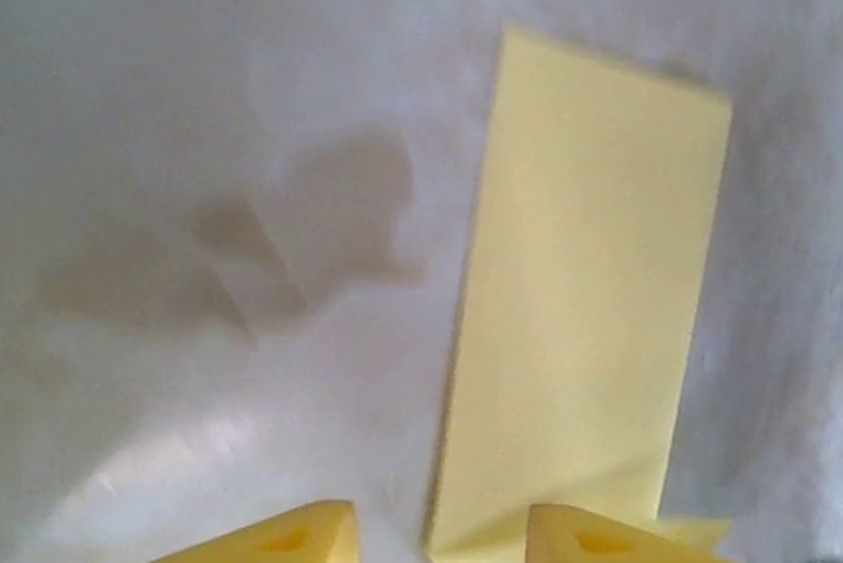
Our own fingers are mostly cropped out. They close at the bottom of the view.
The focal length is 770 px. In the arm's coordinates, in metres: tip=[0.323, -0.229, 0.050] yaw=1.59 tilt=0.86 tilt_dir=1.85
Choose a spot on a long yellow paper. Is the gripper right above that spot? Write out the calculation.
Long yellow paper: pixel (602, 159)
Spot straight below the gripper: (267, 445)
Offset right in the picture ~ 0.089 m
Offset up in the picture ~ 0.036 m
Picture right, in the arm's axes = (cos(yaw), sin(yaw)) = (cos(1.59), sin(1.59)) = (-0.019, 1.000)
Picture up, in the arm's axes = (-sin(yaw), cos(yaw)) = (-1.000, -0.019)
Move = offset right * picture right + offset up * picture up = 0.089 * (-0.019, 1.000) + 0.036 * (-1.000, -0.019) = (-0.038, 0.088) m
Target = tip + move = (0.323, -0.229) + (-0.038, 0.088) = (0.285, -0.141) m
Length of the move = sqrt((-0.038)**2 + 0.088**2) = 0.096 m
Lined up (within 0.02 m)? 0.096 >= 0.02, so no
